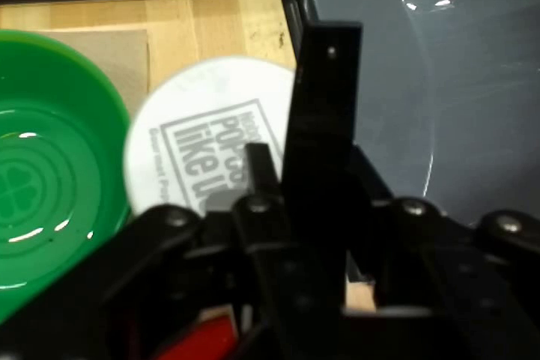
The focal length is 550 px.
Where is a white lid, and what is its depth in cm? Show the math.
Pixel: (218, 108)
Opposite edges: (207, 195), (209, 60)
Size in the image = √((209 − 207)² + (195 − 60)²) = 135 px
Physical size ≈ 4.9 cm
Depth = focal length × physical size ÷ size in the image = 550 × 4.9 ÷ 135 = 20.0 cm
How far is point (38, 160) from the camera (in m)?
0.260
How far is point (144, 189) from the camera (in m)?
0.178
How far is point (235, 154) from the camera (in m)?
0.186
